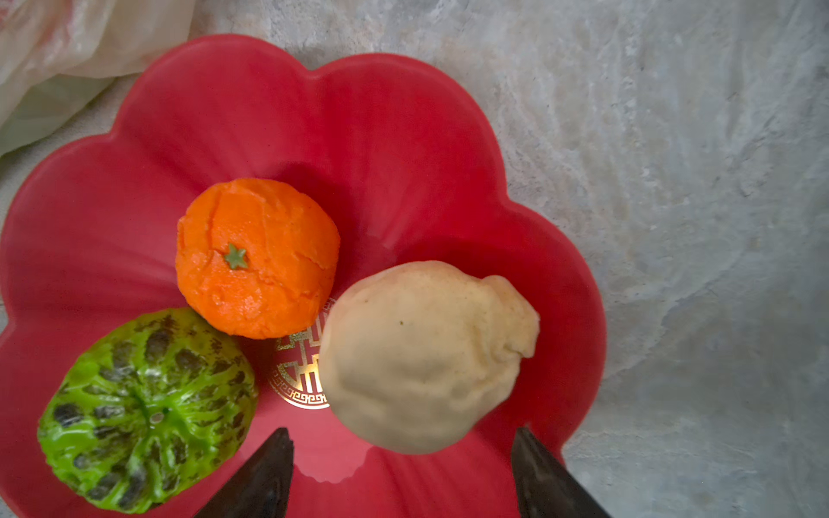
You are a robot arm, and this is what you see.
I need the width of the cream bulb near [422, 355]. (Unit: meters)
0.075 meters

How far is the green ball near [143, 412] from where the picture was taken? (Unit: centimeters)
10.8 centimeters

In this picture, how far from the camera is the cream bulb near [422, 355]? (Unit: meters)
0.102 meters

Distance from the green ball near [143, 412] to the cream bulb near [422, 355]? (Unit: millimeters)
105 millimeters

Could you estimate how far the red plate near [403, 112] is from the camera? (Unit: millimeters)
119 millimeters

